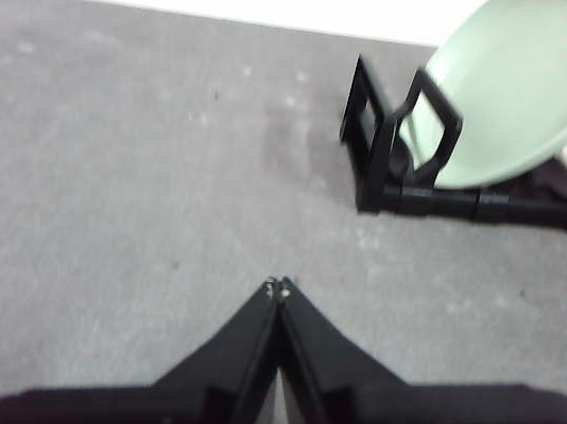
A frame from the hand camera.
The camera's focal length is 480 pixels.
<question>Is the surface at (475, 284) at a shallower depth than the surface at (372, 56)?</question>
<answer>yep</answer>
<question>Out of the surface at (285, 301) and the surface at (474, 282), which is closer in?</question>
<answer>the surface at (285, 301)</answer>
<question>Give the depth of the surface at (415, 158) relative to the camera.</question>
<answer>407 millimetres</answer>
